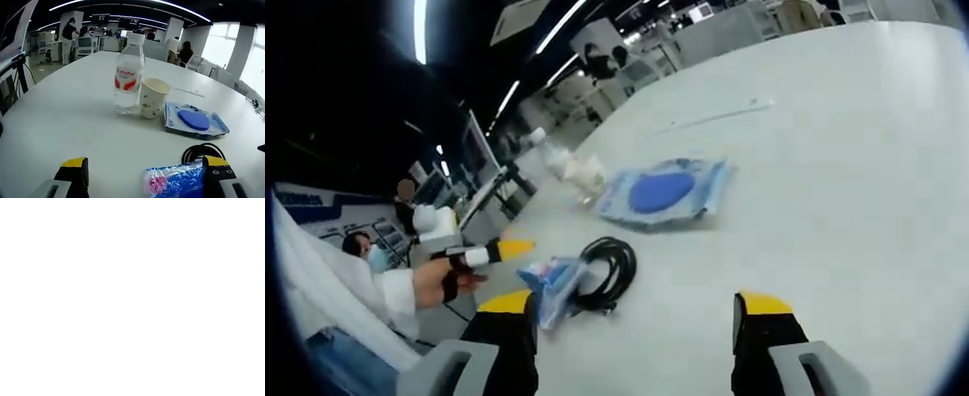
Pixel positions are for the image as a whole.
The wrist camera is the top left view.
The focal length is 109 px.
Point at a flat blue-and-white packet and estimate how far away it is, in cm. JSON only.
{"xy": [194, 121], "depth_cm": 27.0}
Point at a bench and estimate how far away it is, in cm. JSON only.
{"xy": [54, 122], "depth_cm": 17.8}
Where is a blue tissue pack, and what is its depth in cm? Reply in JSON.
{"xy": [175, 197], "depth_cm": 10.7}
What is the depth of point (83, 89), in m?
0.300
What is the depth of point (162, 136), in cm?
22.7
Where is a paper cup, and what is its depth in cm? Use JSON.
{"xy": [153, 97], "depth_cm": 21.5}
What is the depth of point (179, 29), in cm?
424.1
